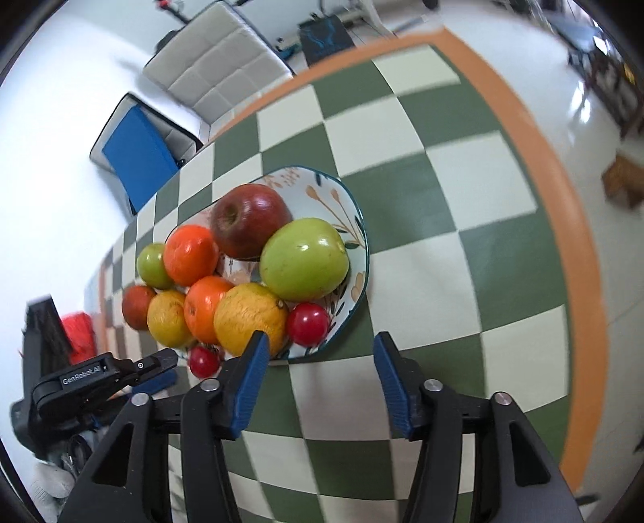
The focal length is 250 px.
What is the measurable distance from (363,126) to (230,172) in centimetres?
16.4

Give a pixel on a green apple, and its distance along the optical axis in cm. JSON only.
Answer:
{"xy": [304, 260], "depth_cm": 14.7}

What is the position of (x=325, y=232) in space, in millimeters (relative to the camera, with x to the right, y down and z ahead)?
(3, -25, 152)

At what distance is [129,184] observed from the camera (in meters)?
0.758

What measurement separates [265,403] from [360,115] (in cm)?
29.5

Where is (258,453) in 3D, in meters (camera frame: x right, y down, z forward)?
(-0.067, 0.197, 0.212)

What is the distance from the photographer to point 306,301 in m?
0.164

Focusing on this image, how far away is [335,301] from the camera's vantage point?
0.181 m

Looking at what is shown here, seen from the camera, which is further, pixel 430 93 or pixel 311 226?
pixel 430 93

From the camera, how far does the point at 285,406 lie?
20.5 cm

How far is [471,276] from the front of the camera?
6.04 inches

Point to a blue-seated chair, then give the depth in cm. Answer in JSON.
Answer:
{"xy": [137, 157], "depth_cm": 69.1}

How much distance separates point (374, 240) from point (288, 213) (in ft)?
0.234

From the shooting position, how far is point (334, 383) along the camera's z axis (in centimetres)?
18.8

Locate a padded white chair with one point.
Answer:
[217, 68]

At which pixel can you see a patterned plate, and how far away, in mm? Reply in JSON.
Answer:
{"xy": [359, 225], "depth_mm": 163}

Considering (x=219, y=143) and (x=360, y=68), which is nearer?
(x=360, y=68)

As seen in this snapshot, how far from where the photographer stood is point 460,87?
161 millimetres

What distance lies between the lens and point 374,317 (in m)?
0.181

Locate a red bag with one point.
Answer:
(79, 330)

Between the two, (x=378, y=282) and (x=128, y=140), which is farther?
(x=128, y=140)

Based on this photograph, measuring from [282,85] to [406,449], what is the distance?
422mm
